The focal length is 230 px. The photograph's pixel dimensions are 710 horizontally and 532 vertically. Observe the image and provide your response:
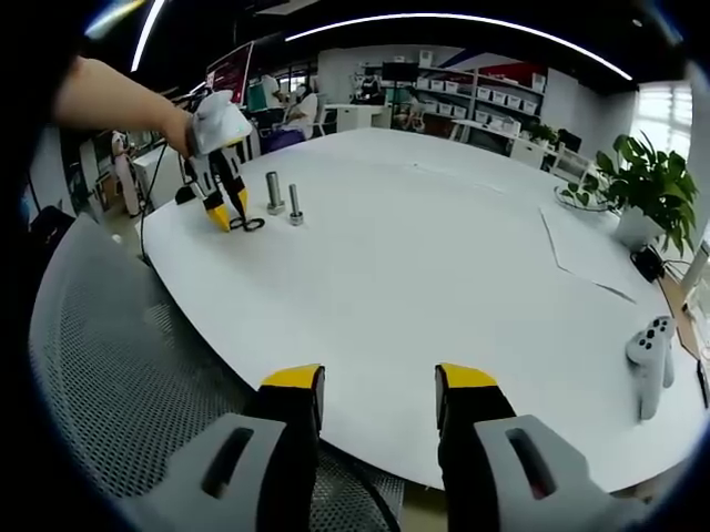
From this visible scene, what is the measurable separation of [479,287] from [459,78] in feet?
18.43

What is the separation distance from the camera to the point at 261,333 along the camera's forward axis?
19.0 cm

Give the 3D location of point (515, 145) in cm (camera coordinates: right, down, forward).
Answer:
(176.4, -144.6, 219.0)

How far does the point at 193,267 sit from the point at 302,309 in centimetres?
18.3

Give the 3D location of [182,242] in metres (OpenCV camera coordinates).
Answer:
(-0.312, -0.036, 0.293)

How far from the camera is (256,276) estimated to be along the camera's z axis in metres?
0.25

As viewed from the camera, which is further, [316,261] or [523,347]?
[316,261]

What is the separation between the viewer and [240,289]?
228mm

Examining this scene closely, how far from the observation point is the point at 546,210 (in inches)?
17.47

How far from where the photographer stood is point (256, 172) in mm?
527

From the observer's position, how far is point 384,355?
18.2 cm

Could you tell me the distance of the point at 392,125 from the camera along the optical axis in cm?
361.6

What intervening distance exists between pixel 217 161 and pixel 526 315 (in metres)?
0.46

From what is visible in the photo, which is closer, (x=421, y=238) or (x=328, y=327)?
(x=328, y=327)

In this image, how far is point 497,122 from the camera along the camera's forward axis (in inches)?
98.33

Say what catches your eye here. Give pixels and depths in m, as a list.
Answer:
- bench (444, 255): 0.286 m

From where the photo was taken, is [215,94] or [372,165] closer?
[215,94]

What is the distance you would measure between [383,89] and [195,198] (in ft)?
15.69
